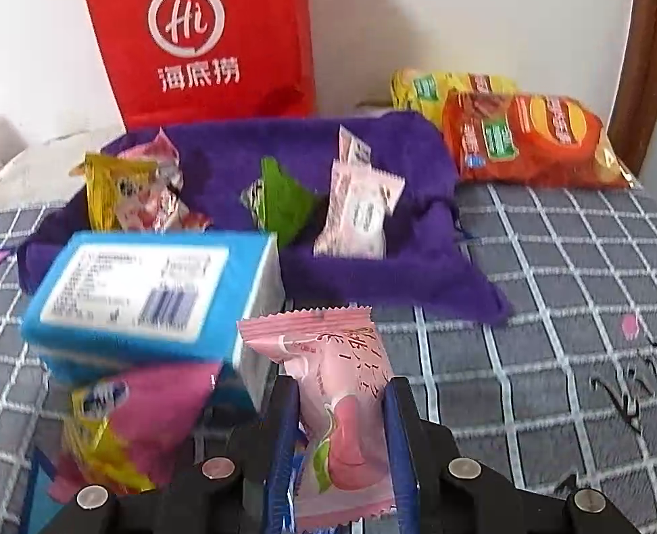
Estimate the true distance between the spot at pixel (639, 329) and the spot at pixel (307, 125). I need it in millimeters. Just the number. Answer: 350
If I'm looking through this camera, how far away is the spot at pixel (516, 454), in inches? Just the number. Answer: 7.5
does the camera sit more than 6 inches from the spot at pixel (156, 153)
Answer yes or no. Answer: yes
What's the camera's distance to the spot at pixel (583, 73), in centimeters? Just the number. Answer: 48.0
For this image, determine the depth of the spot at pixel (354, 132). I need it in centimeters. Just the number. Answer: 39.9
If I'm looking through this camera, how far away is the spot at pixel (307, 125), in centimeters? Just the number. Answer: 40.5
